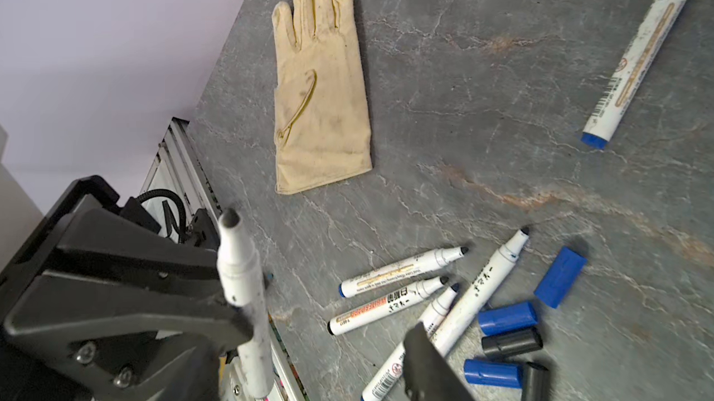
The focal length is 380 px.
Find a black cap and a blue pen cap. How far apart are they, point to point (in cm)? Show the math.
Black cap: pixel (536, 373), depth: about 22.5 cm
Blue pen cap: pixel (514, 317), depth: about 23.7 cm
Difference in the image plane: about 2.7 cm
Depth difference = 23.7 - 22.5 = 1.2 cm
Total distance = sqrt(difference in the image plane^2 + depth difference^2) = sqrt(2.7^2 + 1.2^2) = 3.0 cm
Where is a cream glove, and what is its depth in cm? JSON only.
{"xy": [320, 97], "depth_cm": 41.1}
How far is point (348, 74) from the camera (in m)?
0.384
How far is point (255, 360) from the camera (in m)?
0.139
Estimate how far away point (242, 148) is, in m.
0.518
